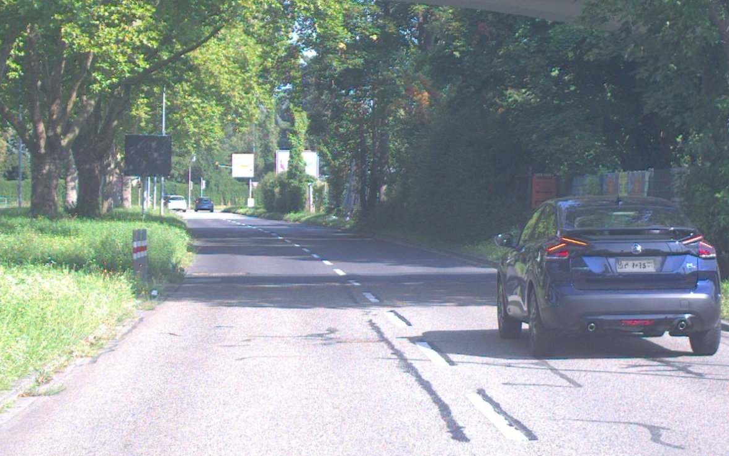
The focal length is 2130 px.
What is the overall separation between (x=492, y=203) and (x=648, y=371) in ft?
124

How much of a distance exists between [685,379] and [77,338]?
5.79 meters

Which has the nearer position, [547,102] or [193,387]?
[193,387]

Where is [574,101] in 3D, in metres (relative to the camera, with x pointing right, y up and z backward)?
(5.30, 3.16, -53.55)

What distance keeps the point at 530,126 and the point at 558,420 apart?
40314 mm

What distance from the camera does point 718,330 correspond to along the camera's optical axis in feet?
63.4

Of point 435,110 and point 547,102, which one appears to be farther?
point 435,110

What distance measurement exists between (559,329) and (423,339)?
3368 mm

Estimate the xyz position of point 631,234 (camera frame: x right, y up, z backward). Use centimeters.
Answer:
(240, -6, -1914)

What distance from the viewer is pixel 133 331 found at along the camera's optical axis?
75.6ft

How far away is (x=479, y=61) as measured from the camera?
53081mm

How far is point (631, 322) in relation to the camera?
19019 mm

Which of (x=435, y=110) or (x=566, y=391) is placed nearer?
(x=566, y=391)

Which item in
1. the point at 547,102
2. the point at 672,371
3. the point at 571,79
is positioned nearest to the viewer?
the point at 672,371

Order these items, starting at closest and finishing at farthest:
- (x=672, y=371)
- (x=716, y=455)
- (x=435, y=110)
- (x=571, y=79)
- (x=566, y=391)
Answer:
(x=716, y=455)
(x=566, y=391)
(x=672, y=371)
(x=571, y=79)
(x=435, y=110)

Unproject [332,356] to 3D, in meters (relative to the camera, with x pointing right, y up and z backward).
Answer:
(-0.31, -1.24, -20.64)

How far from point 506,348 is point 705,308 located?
326 cm

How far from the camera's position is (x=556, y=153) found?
51.3 m

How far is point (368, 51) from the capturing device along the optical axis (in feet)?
242

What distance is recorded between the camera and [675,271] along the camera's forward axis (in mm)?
19314

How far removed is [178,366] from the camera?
19.6m

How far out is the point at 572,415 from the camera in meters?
15.2

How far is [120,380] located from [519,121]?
3774cm
